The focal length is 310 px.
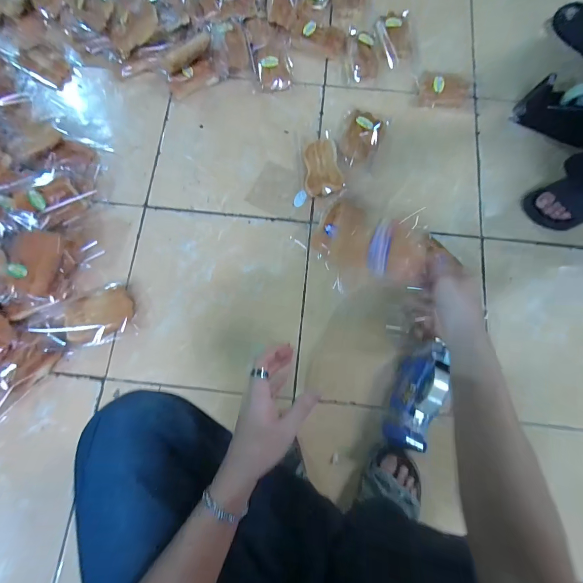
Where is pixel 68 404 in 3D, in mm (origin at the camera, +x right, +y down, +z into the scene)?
(-469, 238, 657)

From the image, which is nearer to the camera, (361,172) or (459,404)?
(459,404)

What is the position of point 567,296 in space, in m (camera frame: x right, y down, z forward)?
(0.624, 0.011, 0.704)

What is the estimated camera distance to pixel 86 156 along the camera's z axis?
30.74 inches

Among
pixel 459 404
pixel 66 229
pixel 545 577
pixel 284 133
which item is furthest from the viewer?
pixel 284 133

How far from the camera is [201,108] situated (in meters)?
0.843

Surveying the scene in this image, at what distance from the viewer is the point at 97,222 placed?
2.405 feet

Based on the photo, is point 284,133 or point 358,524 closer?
point 358,524

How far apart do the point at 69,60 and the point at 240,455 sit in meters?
1.168

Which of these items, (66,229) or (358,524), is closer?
(358,524)

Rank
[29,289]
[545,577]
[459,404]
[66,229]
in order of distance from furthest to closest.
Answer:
1. [66,229]
2. [29,289]
3. [459,404]
4. [545,577]

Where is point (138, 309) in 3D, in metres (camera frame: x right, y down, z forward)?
(-0.338, 0.040, 0.690)

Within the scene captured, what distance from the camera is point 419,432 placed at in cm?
55.7

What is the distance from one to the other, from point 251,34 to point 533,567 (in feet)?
3.758

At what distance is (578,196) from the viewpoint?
2.302ft

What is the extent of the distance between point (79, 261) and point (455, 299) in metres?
0.751

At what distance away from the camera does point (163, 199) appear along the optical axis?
2.530 feet

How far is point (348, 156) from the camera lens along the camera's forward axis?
771 mm

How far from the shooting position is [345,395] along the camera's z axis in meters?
0.655

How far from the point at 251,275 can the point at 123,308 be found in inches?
11.35

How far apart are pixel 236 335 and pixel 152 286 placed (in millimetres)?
223

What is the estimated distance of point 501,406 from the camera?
321 millimetres

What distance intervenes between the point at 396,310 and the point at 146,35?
977 mm
